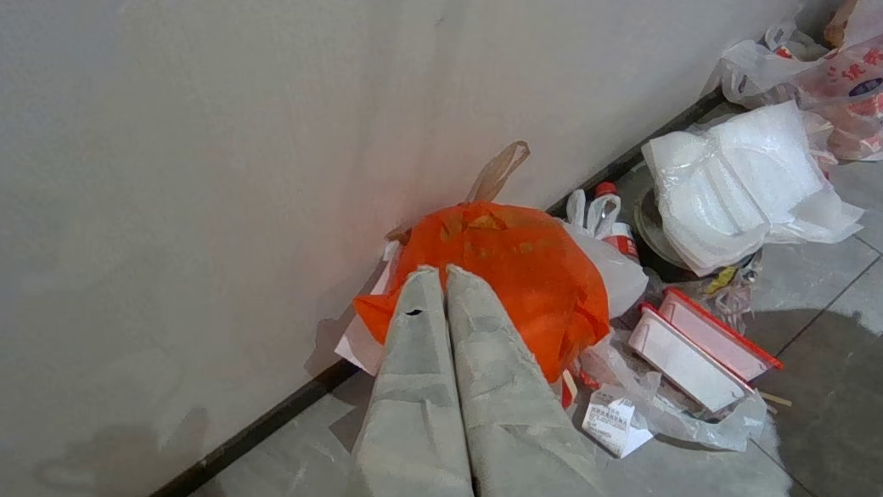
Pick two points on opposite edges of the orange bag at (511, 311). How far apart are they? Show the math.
Real size ~ 20.0 cm
Opposite edges: (429, 215), (561, 370)
Size in pixels = sqrt((561 - 429)**2 + (370 - 215)**2) = 204 px
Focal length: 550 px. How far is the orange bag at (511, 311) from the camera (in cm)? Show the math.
Depth = focal length * real size / size in pixels = 550 * 20.0 / 204 = 53.9 cm
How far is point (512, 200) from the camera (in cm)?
74.8
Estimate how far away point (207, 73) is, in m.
0.321
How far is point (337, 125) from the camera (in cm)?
42.3
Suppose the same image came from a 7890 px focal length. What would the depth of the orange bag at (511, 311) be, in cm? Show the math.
Depth = focal length * real size / size in pixels = 7890 * 20.0 / 204 = 773.5 cm
